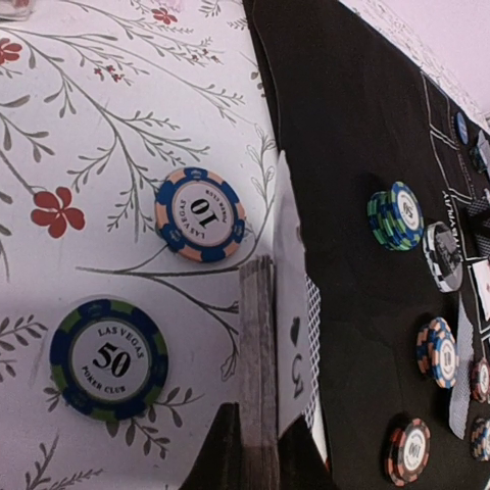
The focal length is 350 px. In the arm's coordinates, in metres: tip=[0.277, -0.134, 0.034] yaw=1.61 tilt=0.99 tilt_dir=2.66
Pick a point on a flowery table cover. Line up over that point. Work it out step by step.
Flowery table cover: pixel (68, 109)
Spot straight below the gripper: (207, 407)
Gap right in the image ≈ -0.069 m
Gap up in the image ≈ 0.103 m
Image right, in the arm's axes = (cos(yaw), sin(yaw)) = (cos(1.61), sin(1.61)) = (-0.039, 0.999)
Image up, in the arm's axes = (-sin(yaw), cos(yaw)) = (-0.999, -0.039)
Move = gap right × image right + gap up × image up = -0.069 × (-0.039, 0.999) + 0.103 × (-0.999, -0.039) = (-0.100, -0.073) m
New position = tip + move = (0.277, -0.134) + (-0.100, -0.073) = (0.177, -0.207) m
Distance to move = √((-0.100)² + (-0.073)²) = 0.124 m
Lined up before the move (within 0.02 m)? 0.124 ≥ 0.02, so no
